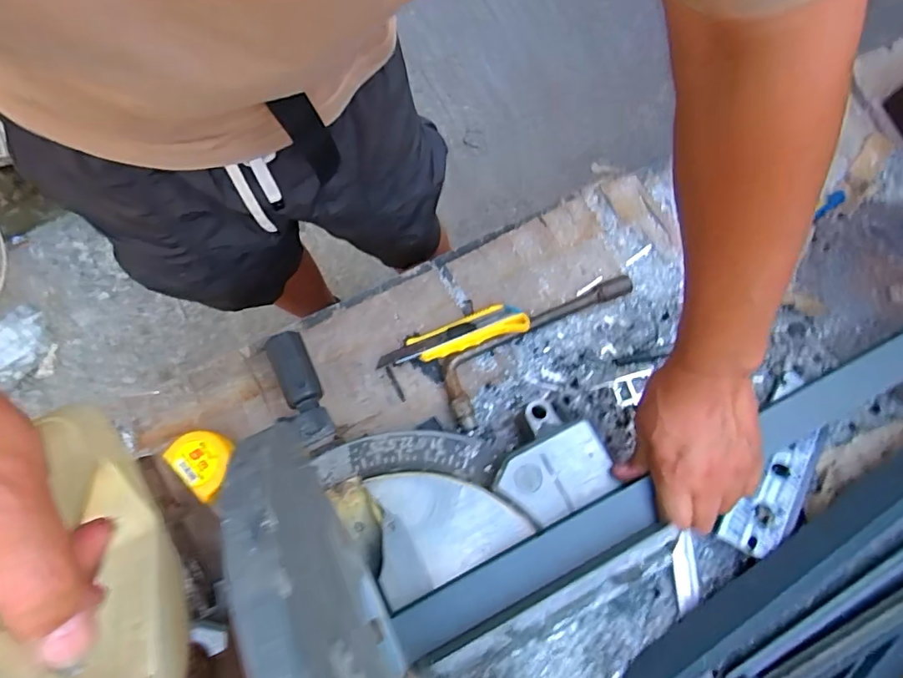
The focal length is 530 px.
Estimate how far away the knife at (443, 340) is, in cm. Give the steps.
Edge pixels: (376, 367), (530, 317)
Real size across the view ≈ 17.9 cm
Size in pixels = √((530 − 376)² + (367 − 317)²) = 162 px
Depth = focal length × real size ÷ size in pixels = 530 × 17.9 ÷ 162 = 58.6 cm
